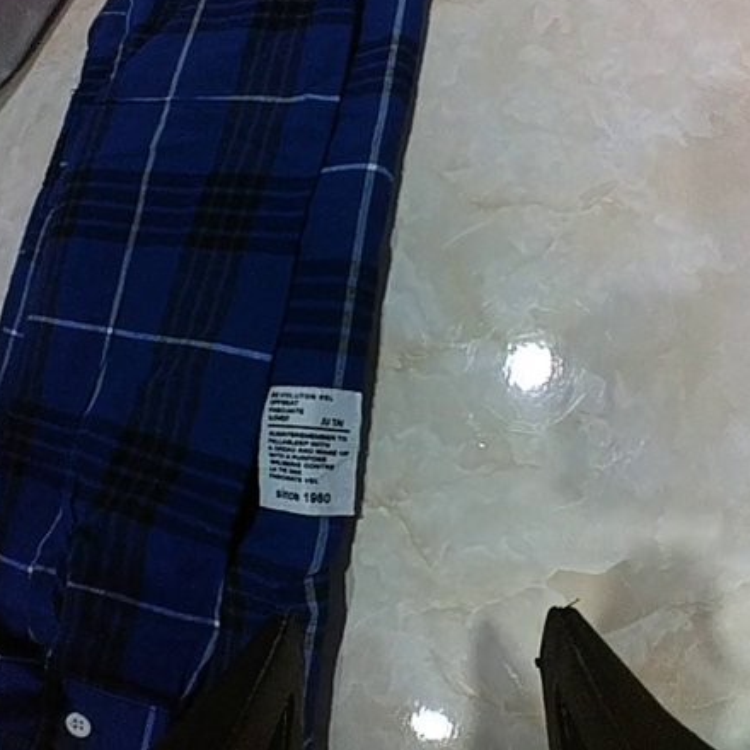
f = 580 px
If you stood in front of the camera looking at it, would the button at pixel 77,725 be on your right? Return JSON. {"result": "yes"}
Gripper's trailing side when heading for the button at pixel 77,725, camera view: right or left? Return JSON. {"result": "right"}
